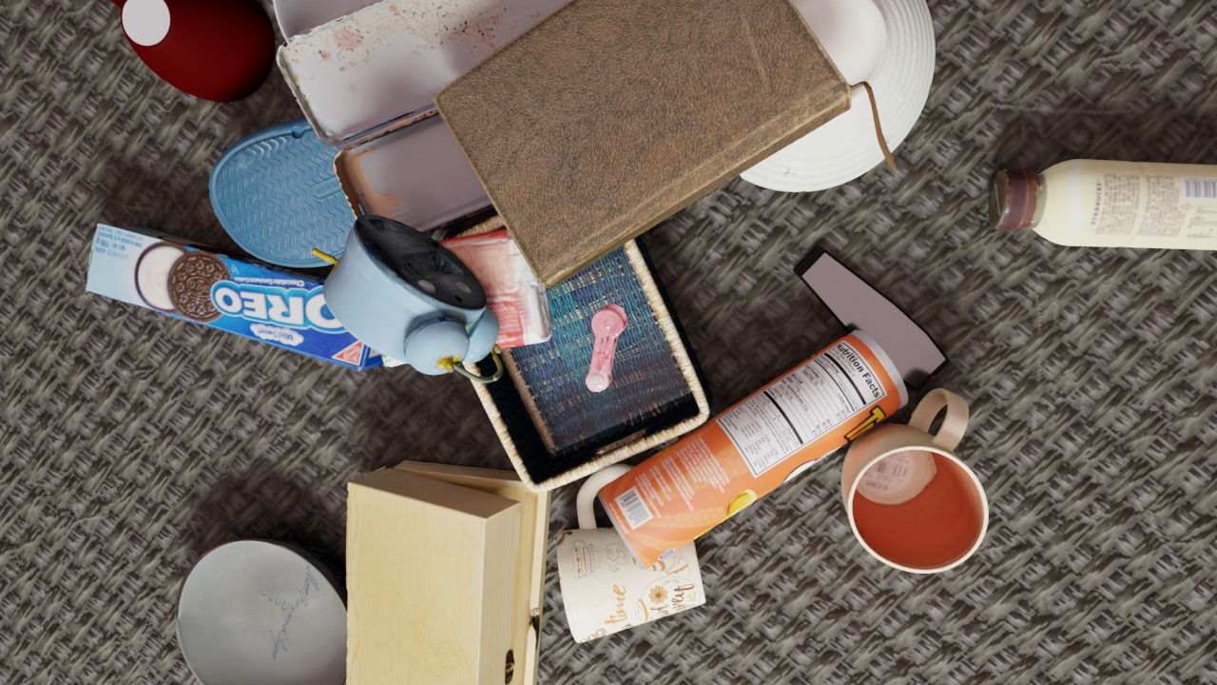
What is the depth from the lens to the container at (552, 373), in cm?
62.2
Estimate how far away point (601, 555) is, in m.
0.608
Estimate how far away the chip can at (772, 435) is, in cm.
59.6
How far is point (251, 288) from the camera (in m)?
0.634
